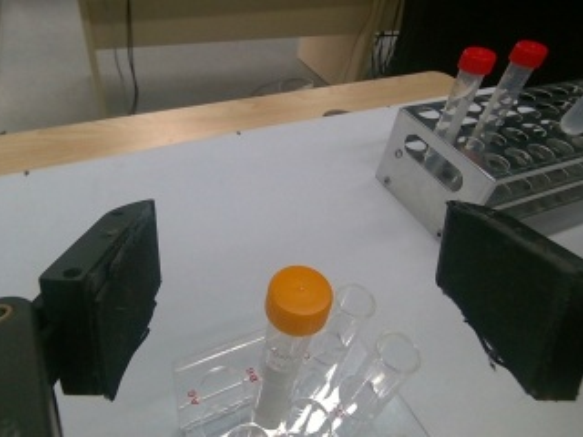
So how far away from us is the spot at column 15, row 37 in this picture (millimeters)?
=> approximately 2115 millimeters
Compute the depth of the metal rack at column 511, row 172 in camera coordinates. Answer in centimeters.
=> approximately 28.5 centimeters
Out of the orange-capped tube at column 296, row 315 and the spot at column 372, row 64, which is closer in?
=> the orange-capped tube at column 296, row 315
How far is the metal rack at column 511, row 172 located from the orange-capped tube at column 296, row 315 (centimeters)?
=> approximately 23.1 centimeters
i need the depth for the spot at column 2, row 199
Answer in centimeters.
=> approximately 29.3 centimeters
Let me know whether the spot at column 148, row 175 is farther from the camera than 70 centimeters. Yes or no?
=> no
